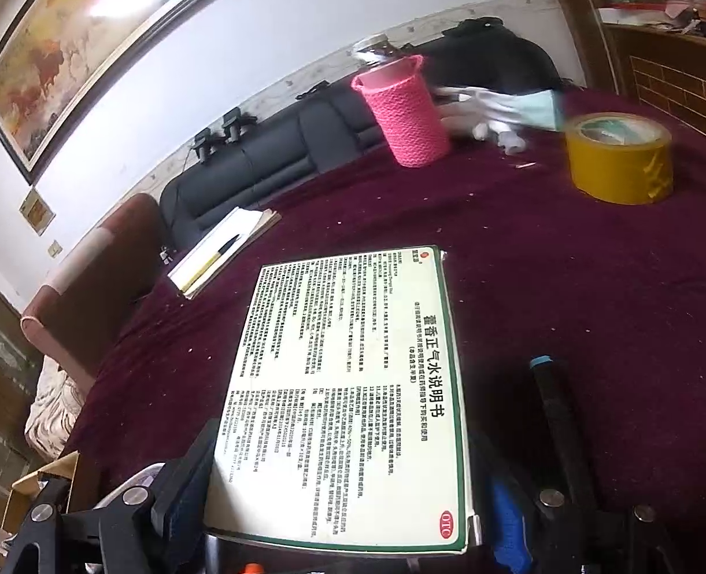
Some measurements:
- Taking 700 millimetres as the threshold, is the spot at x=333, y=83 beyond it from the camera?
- Yes.
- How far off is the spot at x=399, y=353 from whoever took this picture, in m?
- ~0.101 metres.
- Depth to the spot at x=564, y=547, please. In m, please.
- ~0.048 metres.
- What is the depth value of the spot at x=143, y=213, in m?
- ~1.590 metres.
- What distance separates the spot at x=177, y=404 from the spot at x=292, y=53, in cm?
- ~155.4 centimetres.
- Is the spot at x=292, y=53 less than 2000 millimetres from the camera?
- Yes.
